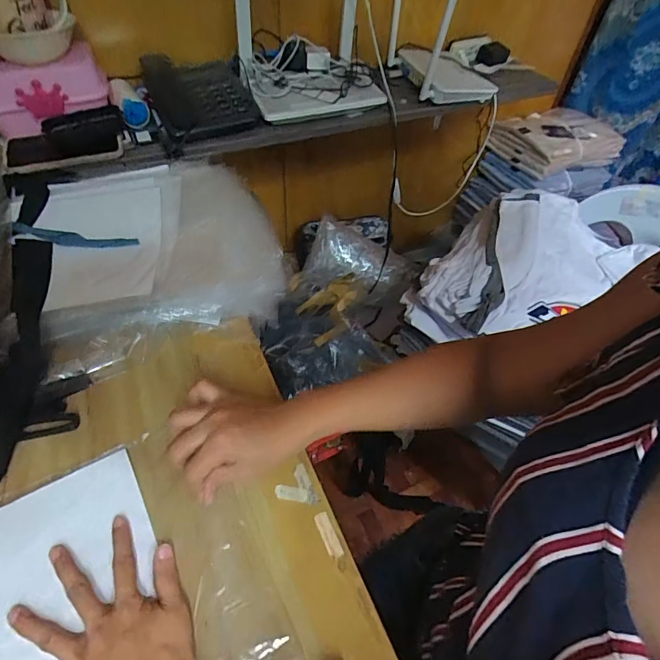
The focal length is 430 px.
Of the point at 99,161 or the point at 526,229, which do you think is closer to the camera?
the point at 99,161

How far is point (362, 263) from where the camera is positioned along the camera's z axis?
99.2cm

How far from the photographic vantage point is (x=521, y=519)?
0.212 meters

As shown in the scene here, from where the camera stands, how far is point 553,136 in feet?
3.393

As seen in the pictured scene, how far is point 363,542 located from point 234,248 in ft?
3.126

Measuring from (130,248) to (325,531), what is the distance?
1.276ft

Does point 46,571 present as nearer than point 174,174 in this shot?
Yes

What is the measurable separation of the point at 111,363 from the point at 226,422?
0.210 m

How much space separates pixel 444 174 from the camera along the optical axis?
122.6 centimetres

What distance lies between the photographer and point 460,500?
4.051 ft

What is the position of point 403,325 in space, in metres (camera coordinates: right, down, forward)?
(0.140, -0.009, 0.836)

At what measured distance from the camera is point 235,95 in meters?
0.689

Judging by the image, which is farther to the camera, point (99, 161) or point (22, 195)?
point (99, 161)

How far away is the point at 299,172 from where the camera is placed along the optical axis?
0.973 meters

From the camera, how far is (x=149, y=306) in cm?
47.3

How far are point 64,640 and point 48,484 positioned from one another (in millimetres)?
128

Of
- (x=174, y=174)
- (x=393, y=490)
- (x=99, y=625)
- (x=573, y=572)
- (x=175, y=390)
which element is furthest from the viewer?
(x=393, y=490)

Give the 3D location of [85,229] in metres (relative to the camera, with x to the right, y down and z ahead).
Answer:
(-0.314, -0.129, 0.532)

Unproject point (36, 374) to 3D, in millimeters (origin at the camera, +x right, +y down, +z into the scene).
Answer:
(-315, 47, 446)

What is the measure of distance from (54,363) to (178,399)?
148mm

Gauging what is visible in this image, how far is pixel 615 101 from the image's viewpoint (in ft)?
4.038

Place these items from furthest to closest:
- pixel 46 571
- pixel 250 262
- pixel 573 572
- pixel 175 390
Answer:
pixel 250 262
pixel 175 390
pixel 46 571
pixel 573 572

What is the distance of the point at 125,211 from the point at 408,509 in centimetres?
107.1
